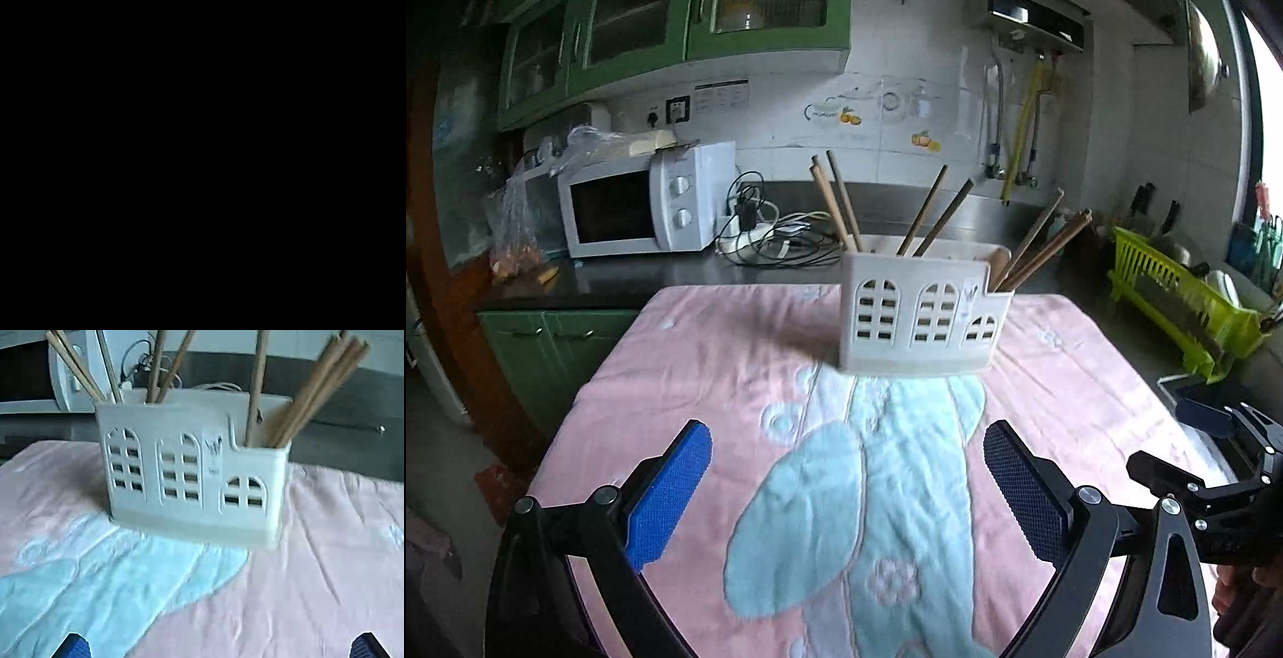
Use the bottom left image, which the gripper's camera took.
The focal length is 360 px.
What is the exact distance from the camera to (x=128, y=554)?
35.1 centimetres

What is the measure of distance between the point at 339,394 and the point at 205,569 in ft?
2.680

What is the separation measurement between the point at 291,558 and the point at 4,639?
0.282 meters

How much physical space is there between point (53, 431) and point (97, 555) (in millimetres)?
540

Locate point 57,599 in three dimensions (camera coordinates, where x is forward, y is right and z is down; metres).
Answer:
(0.297, -0.134, 0.094)

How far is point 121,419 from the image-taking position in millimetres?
334

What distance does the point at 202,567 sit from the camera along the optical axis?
334mm

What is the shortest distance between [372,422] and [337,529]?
0.576m

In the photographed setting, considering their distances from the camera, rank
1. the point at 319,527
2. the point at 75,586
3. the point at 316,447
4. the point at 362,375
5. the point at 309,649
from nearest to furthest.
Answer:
the point at 309,649 → the point at 75,586 → the point at 319,527 → the point at 316,447 → the point at 362,375

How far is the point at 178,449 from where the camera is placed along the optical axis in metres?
0.327

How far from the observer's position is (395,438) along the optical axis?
0.731 metres

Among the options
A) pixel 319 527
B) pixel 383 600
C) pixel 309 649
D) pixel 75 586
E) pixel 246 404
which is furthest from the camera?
pixel 319 527

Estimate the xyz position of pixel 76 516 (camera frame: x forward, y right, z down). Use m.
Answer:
(0.419, -0.155, 0.025)

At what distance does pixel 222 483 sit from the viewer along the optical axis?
33.2 cm

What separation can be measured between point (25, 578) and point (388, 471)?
0.578 m

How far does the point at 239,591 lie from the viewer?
11.97 inches

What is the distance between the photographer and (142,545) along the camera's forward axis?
365 millimetres

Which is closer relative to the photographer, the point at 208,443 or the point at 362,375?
the point at 208,443

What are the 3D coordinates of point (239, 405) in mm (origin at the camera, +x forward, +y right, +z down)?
(351, 37, -90)

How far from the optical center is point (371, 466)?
0.578 meters

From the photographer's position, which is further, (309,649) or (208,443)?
(208,443)

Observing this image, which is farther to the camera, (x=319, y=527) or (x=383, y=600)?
(x=319, y=527)

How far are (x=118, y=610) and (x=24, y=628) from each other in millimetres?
87
